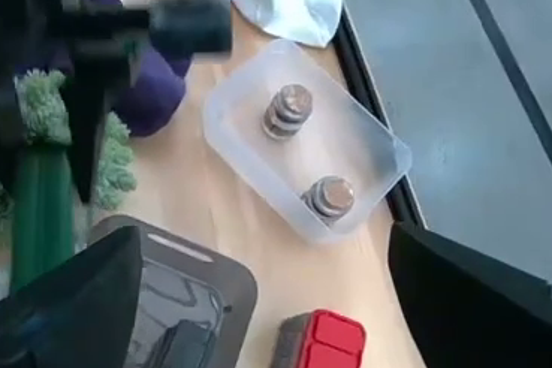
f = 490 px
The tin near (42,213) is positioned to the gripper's left.
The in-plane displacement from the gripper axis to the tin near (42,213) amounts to 3.6 inches left and 1.7 inches down.
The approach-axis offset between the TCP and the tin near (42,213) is 4.3 inches.
